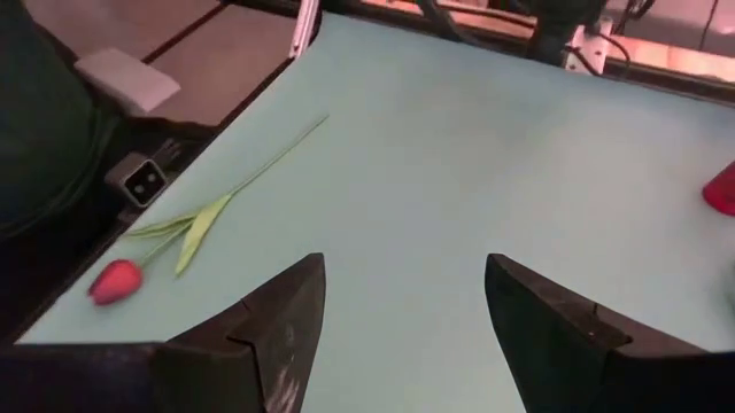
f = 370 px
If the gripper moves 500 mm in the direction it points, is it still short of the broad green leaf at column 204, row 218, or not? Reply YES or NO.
NO
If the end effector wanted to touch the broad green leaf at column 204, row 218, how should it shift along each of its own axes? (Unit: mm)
left by 199, down by 100 and forward by 286
